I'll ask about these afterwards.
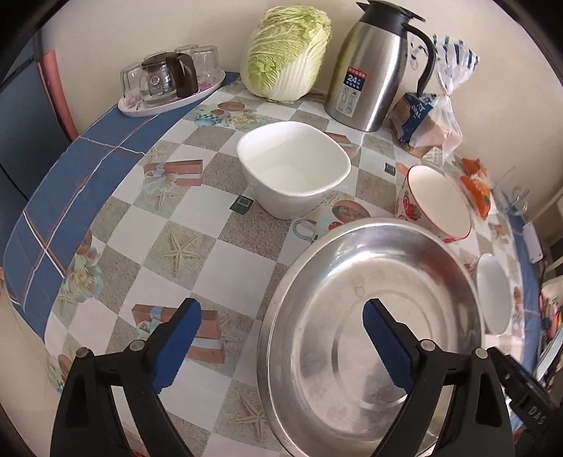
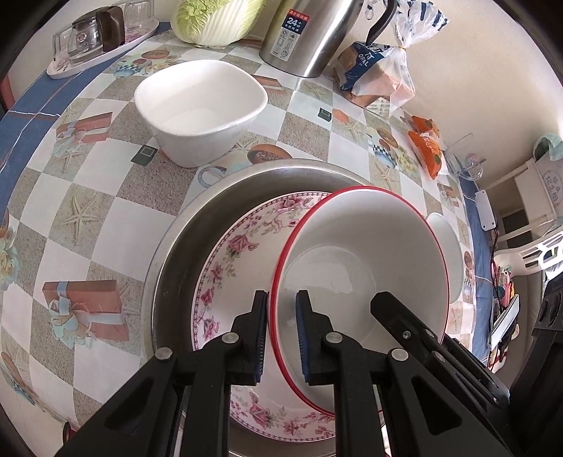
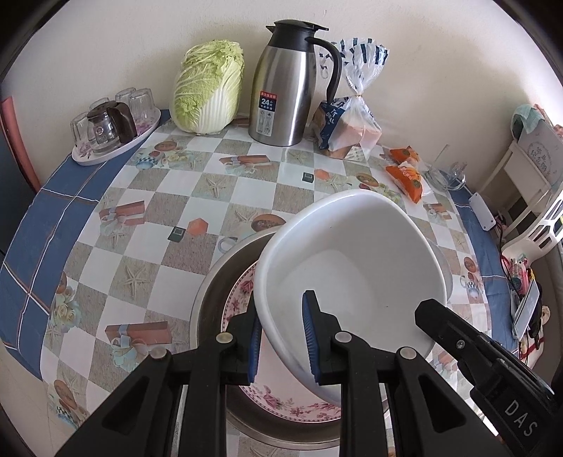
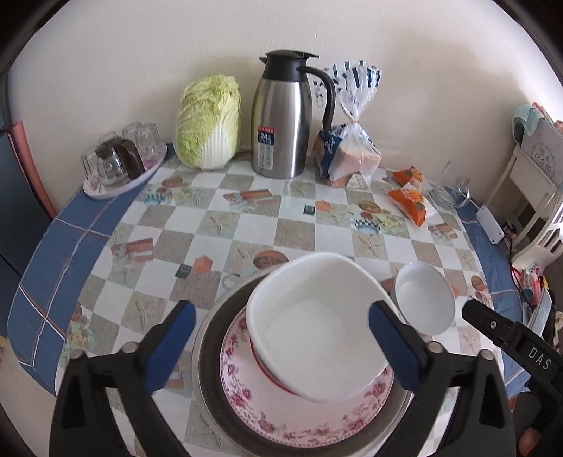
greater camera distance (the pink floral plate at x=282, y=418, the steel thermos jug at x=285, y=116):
the steel thermos jug
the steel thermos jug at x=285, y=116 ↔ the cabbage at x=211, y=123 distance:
0.140 m
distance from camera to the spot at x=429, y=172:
0.521 m
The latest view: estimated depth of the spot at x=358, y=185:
0.444 m
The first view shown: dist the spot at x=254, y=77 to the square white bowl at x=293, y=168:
0.202 m
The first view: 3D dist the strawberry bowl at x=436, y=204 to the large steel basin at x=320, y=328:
0.246 m
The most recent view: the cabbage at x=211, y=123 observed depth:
0.349 m
